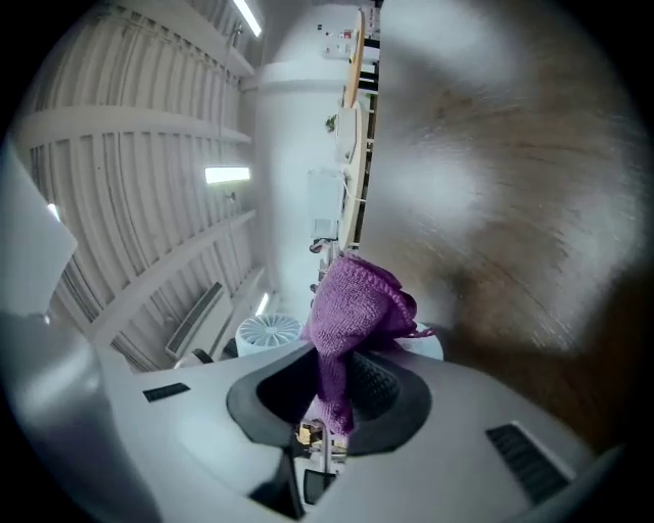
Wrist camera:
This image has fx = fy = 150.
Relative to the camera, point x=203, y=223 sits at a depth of 2075 millimeters.
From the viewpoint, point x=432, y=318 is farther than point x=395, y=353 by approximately 50 millimeters.
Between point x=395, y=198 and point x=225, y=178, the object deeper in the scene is point x=225, y=178.
